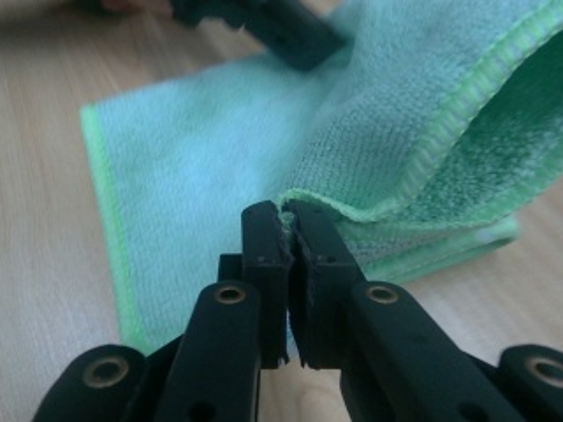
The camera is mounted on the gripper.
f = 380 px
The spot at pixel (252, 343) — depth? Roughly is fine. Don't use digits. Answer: six centimetres
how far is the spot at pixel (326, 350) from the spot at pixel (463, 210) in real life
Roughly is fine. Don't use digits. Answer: six centimetres
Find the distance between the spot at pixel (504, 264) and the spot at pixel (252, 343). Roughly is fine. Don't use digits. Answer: twelve centimetres
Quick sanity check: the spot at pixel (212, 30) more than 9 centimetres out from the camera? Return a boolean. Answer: true
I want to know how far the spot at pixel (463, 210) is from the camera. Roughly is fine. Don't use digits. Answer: eleven centimetres
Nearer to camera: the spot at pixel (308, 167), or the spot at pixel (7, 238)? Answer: the spot at pixel (308, 167)
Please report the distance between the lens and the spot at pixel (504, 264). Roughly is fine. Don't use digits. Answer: fourteen centimetres
